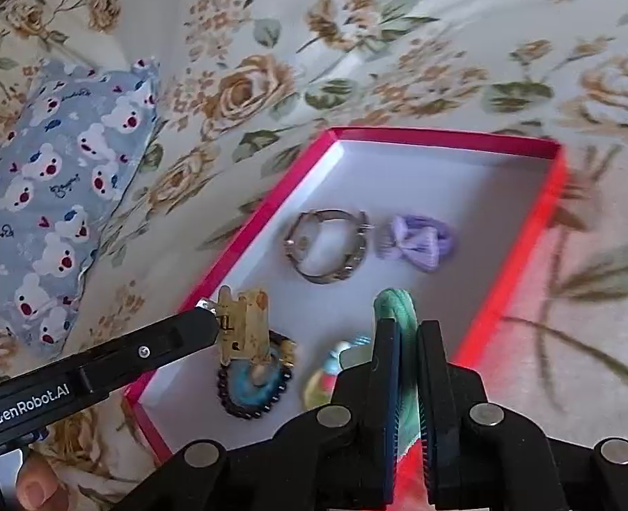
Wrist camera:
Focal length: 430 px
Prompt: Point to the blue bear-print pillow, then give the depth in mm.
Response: (60, 203), 596 mm

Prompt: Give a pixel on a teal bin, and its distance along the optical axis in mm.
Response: teal bin not found

